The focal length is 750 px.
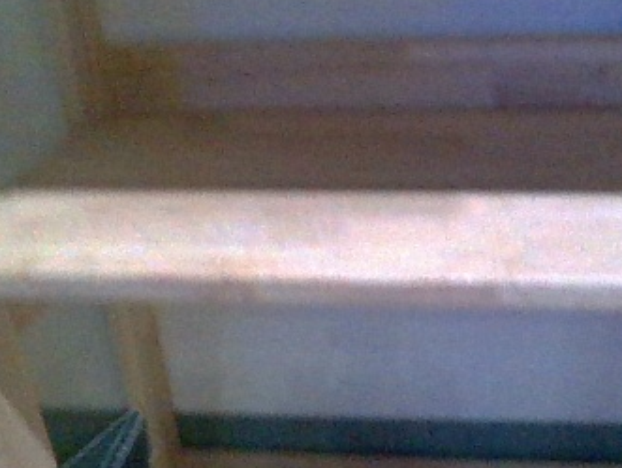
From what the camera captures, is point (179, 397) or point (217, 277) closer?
point (217, 277)

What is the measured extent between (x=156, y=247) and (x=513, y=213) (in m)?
0.207

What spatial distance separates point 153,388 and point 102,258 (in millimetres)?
410

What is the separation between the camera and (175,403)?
2.770ft

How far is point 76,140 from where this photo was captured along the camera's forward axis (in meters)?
0.601

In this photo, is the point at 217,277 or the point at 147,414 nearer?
the point at 217,277

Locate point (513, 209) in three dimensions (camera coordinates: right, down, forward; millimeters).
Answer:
(121, -14, 440)

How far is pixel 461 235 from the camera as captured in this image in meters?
0.415

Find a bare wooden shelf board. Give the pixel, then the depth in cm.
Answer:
(463, 239), 41.0 cm

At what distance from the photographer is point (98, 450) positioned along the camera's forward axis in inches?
3.65

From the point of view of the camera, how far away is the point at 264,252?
1.352 ft

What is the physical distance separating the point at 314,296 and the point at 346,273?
20 millimetres

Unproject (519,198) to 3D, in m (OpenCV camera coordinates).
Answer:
(0.128, -0.022, 0.453)

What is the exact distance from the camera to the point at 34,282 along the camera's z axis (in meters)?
0.411

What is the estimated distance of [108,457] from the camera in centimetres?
9.1

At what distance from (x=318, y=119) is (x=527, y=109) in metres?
0.168

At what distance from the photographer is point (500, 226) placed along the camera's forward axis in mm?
421
